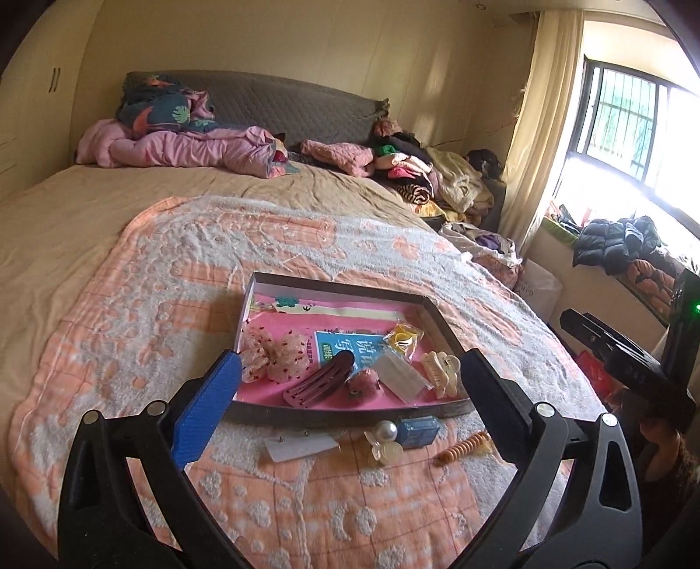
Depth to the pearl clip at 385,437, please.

The depth at the pearl clip at 385,437 is 8.7in.

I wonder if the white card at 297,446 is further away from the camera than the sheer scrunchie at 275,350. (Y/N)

N

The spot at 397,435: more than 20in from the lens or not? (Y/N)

N

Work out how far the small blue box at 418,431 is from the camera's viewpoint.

The camera sees the small blue box at 418,431 at a depth of 9.1in.

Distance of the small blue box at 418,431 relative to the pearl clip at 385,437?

The direct distance between the pearl clip at 385,437 and the small blue box at 418,431 works out to 1.4in.

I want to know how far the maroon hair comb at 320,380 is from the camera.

In this image, the depth of the maroon hair comb at 320,380 is roughly 11.1in.

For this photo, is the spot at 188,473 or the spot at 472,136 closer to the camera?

Checking the spot at 188,473 against the spot at 472,136, the one with less depth is the spot at 188,473.

